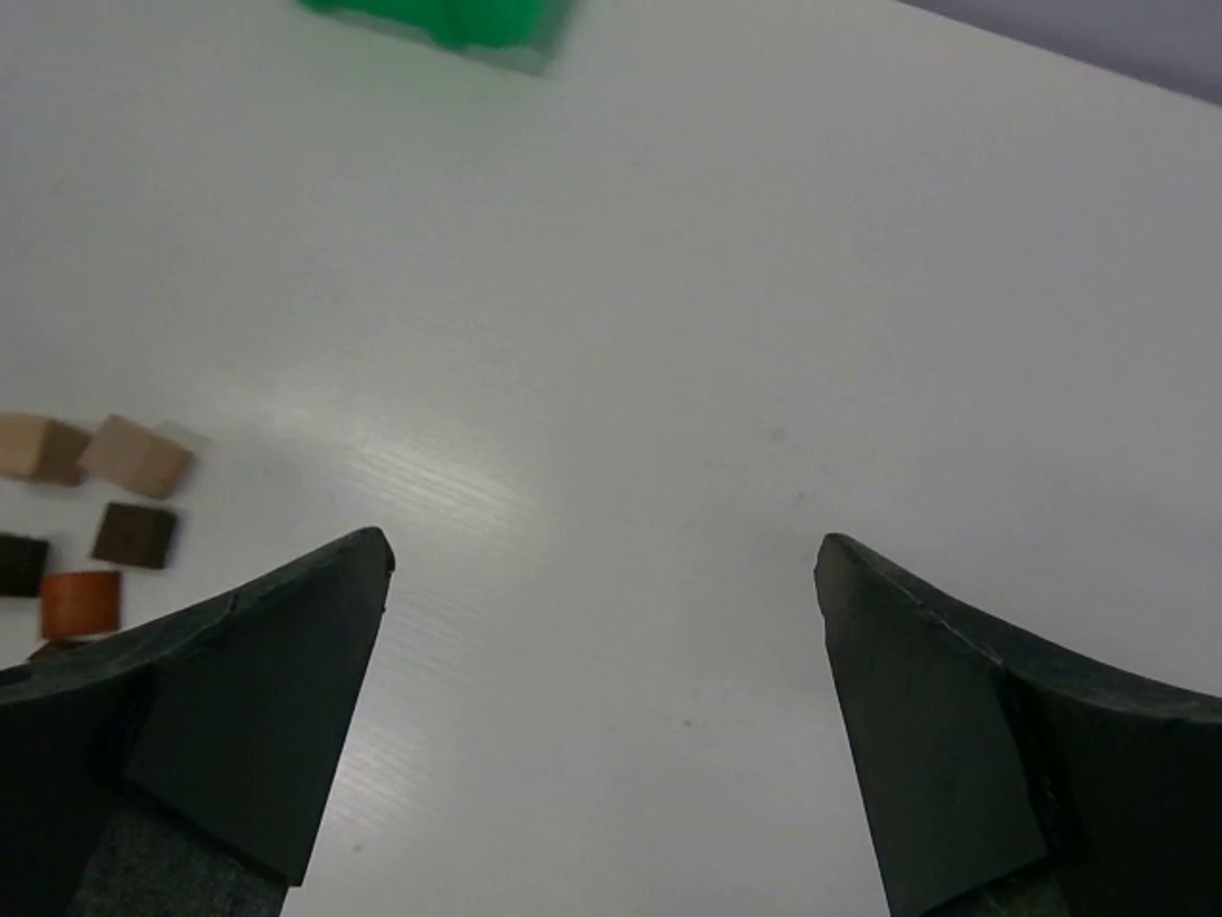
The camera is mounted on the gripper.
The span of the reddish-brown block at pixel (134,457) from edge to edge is 3.0 cm.
